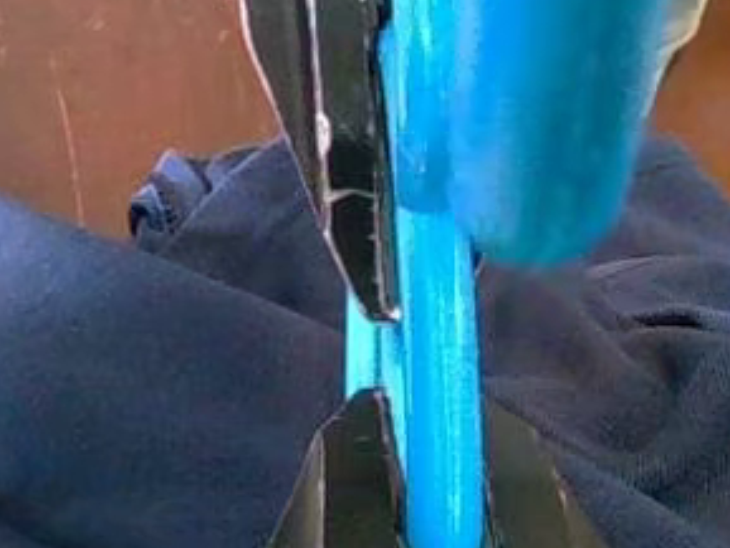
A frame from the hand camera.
Distance of the point at [698, 236] from the lens?
313 mm
Estimate how far the point at [698, 236] lies from the point at [155, 3] in the physical scene.
208 mm
How far is it from the point at [539, 243] over to the point at [248, 238]?
222 mm
Depth to the point at [354, 248], please.
115 mm
